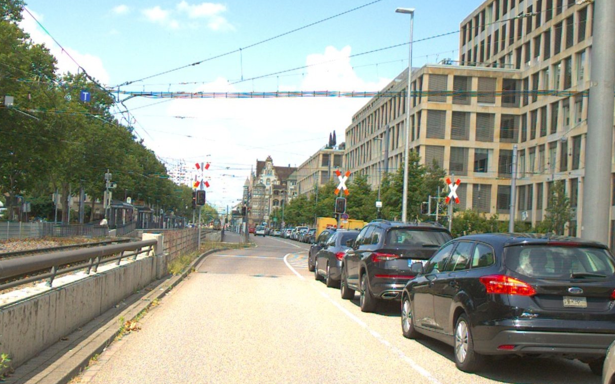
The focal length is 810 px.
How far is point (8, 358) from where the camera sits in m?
6.19

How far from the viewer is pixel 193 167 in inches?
1691

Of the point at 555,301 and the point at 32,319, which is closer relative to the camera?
the point at 32,319

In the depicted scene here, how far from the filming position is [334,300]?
1706 cm

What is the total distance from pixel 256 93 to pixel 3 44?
22.8 meters

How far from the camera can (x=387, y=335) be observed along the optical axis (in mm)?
11677

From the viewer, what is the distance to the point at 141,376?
25.3 ft

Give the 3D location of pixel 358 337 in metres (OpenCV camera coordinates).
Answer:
(0.70, 1.92, 11.24)

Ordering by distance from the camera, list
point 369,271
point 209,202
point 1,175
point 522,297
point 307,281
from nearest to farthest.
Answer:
1. point 522,297
2. point 369,271
3. point 307,281
4. point 209,202
5. point 1,175

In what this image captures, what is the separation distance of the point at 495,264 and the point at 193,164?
115 feet

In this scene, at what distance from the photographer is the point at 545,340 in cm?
818

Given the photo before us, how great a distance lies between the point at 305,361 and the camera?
29.2 ft

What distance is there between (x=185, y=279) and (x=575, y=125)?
61687 millimetres

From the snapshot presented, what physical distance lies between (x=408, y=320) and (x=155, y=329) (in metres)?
3.59

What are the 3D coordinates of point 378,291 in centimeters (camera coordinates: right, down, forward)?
(128, 172, 1472)

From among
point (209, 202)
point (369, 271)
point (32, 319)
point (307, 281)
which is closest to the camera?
point (32, 319)

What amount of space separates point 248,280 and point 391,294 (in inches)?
339

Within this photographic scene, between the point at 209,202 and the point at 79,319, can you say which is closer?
the point at 79,319

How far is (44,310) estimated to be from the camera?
27.0 ft

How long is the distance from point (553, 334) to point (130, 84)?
77.8 ft

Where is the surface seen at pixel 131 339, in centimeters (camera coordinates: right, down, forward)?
(-226, 180, 1025)

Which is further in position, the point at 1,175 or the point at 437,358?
the point at 1,175

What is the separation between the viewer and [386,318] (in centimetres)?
1390
